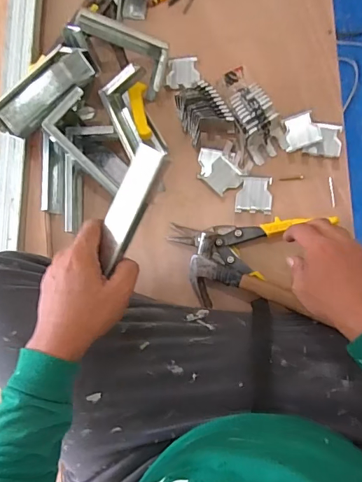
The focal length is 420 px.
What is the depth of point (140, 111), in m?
0.629
